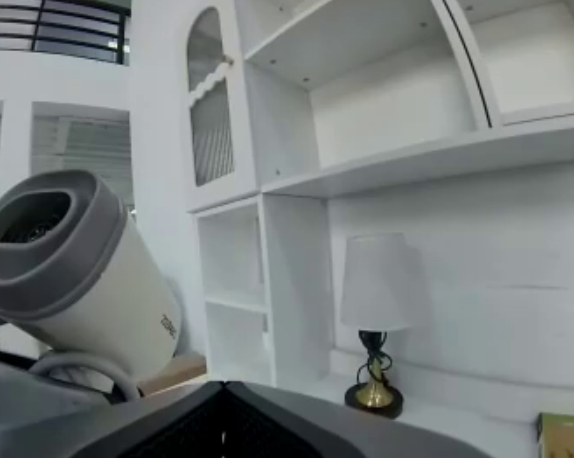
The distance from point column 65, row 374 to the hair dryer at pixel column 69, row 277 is 5.5 cm.
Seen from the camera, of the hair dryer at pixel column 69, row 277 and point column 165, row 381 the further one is point column 165, row 381.
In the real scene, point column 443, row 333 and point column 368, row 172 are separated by 40.0 cm, point to point.
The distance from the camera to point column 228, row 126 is 60.1 cm.
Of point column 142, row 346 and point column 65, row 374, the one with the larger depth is point column 142, row 346.
